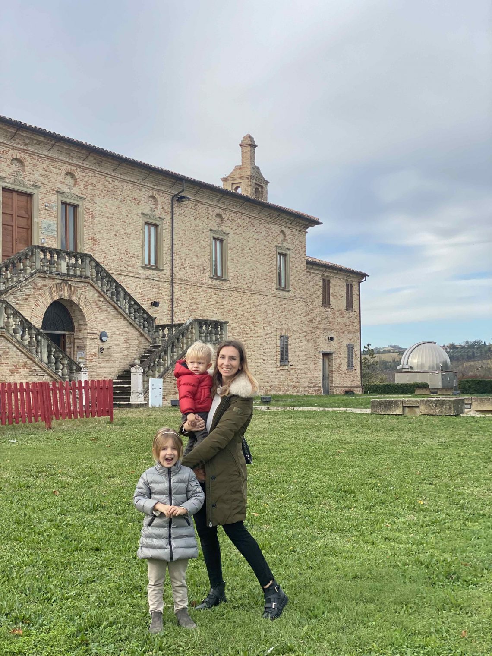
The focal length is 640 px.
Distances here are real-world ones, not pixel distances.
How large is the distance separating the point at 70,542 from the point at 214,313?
24794 mm

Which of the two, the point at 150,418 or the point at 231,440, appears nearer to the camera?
the point at 231,440

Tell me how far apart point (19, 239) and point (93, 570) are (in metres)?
19.5

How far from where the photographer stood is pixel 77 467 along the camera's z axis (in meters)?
9.66

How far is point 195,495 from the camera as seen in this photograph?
4.24 m

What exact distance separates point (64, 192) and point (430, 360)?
3075cm

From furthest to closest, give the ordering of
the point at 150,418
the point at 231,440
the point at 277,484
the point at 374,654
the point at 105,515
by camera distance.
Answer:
the point at 150,418 > the point at 277,484 > the point at 105,515 > the point at 231,440 > the point at 374,654

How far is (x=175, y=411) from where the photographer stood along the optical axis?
19.8m

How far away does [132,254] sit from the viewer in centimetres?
2664

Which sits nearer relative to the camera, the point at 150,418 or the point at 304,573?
the point at 304,573

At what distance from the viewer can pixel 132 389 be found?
22.7 m

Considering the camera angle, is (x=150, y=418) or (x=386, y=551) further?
(x=150, y=418)

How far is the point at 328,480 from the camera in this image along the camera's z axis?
8.62 meters

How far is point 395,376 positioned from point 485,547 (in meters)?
39.9

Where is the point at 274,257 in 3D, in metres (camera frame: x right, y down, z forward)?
(1.54, -3.79, 34.59)

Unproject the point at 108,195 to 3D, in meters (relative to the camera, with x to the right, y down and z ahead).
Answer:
(-5.47, -5.28, 25.72)

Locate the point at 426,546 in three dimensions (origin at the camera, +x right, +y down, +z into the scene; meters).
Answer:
(1.61, 1.95, 5.75)

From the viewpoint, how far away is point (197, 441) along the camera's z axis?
4559 mm

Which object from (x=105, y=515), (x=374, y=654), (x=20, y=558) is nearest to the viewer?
(x=374, y=654)

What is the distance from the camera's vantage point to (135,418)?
687 inches

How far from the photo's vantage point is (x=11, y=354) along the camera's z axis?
1894 cm

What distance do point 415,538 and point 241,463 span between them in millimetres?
2393

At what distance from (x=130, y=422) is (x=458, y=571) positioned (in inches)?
483
